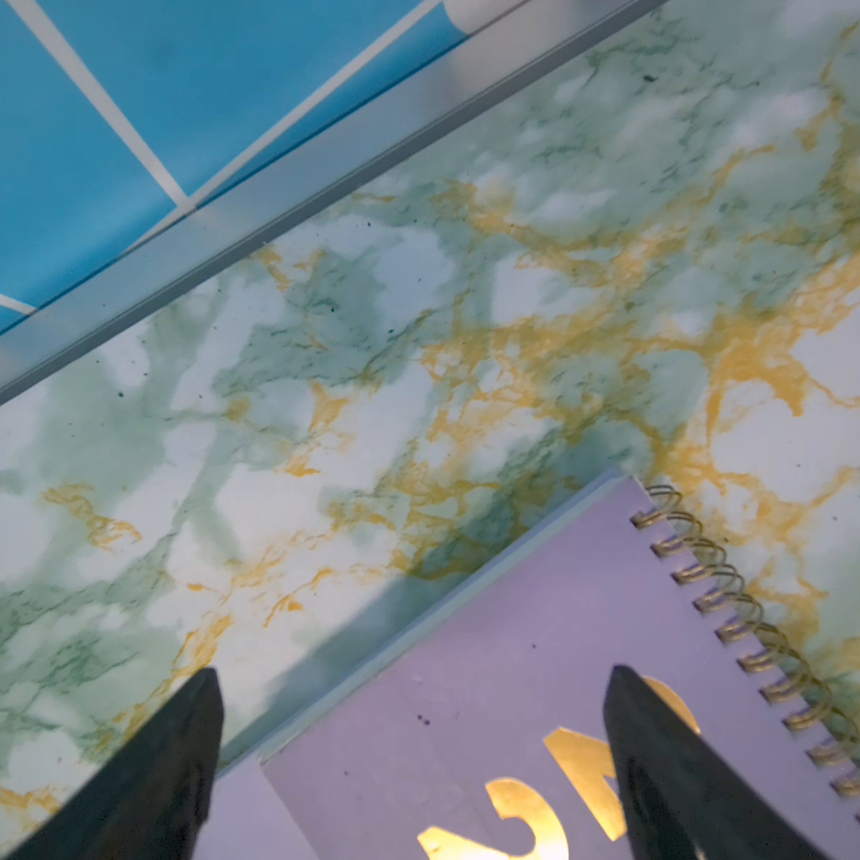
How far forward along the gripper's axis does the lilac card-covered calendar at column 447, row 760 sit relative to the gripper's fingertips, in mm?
Roughly 25 millimetres
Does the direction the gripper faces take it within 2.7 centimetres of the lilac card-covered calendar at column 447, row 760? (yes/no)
No
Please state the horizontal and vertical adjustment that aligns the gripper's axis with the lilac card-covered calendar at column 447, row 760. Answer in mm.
Right by 13 millimetres, then down by 63 millimetres
